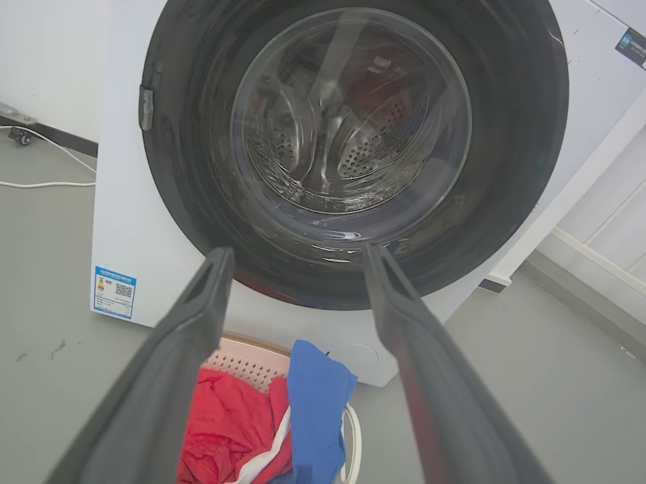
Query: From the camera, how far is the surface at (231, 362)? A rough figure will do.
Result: About 56 centimetres.
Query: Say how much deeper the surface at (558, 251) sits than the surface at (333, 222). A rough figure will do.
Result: About 120 centimetres.
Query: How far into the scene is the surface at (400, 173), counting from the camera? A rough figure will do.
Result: About 49 centimetres.
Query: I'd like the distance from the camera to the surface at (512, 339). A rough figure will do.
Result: About 114 centimetres.
